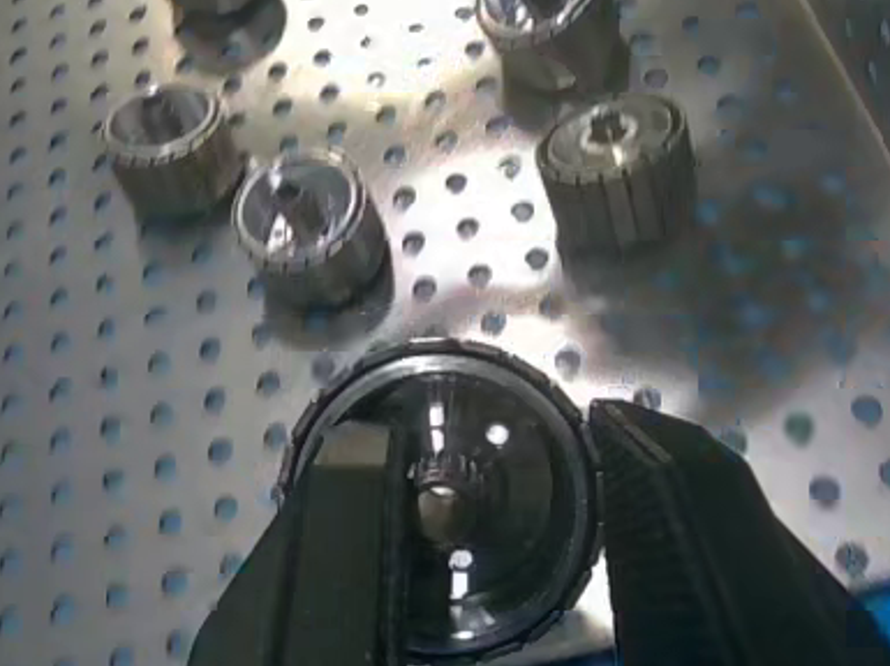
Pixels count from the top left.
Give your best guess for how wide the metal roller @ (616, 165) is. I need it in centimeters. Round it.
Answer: Close to 4 centimeters.
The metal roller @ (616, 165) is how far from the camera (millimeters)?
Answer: Approximately 219 millimeters.
